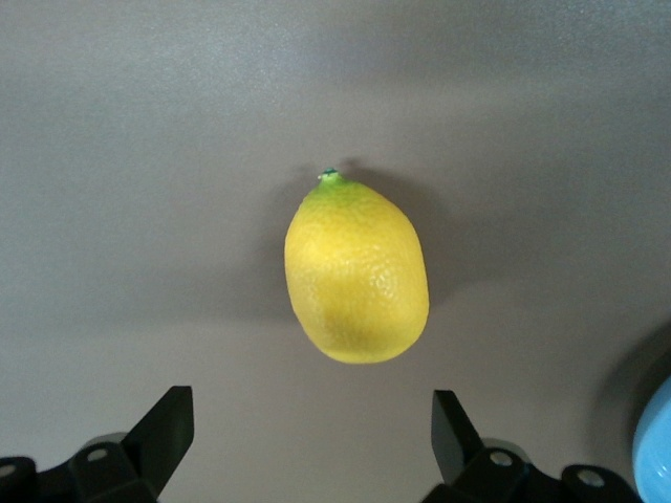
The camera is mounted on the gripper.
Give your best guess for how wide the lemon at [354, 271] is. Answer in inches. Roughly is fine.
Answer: approximately 2 inches
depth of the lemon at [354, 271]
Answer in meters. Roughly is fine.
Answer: approximately 0.16 meters
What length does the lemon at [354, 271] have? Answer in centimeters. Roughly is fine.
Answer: approximately 8 centimeters
